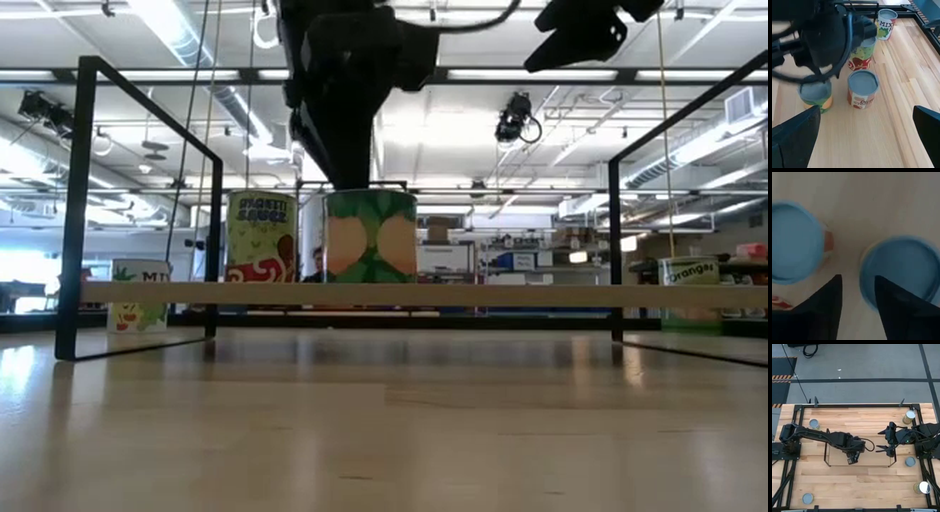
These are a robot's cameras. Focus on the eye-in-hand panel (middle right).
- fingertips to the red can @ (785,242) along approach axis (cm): 2
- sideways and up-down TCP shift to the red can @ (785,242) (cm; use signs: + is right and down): (-6, -3)
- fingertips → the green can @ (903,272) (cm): 4
